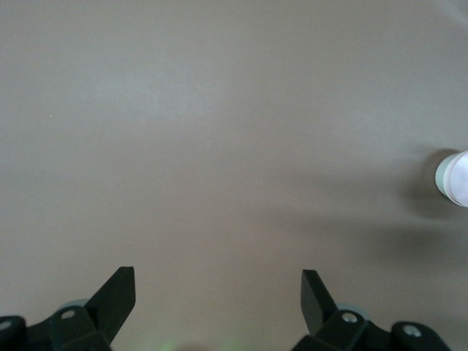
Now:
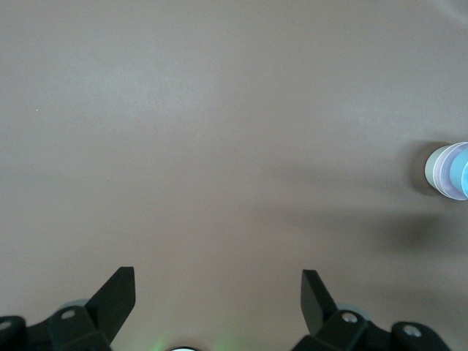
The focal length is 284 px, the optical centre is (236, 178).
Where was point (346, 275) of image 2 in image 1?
[354, 282]
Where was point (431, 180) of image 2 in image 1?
[441, 187]
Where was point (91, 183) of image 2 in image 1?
[101, 187]
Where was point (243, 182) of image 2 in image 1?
[251, 188]
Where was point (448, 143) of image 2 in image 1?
[459, 151]
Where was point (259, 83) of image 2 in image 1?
[269, 90]
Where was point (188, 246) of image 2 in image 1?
[196, 251]
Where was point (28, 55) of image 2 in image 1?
[44, 63]
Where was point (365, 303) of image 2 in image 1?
[373, 310]
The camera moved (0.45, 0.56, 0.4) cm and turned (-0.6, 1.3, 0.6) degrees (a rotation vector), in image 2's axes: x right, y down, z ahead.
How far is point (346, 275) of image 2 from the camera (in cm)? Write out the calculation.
In image 1: (354, 282)
Lens distortion: small
With the camera's turn undone = (354, 282) rotated by (0.6, -1.3, -0.6) degrees = (347, 277)
Disparity in y = 277 - 275 = 2 px, too small to triangulate
Depth by eye ≈ 66.4 cm
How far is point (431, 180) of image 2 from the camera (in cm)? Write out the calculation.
In image 1: (441, 187)
Lens distortion: small
With the camera's turn undone = (441, 187) rotated by (0.6, -1.3, -0.6) degrees = (431, 182)
Disparity in y = 182 - 180 = 2 px, too small to triangulate
Depth by eye ≈ 60.1 cm
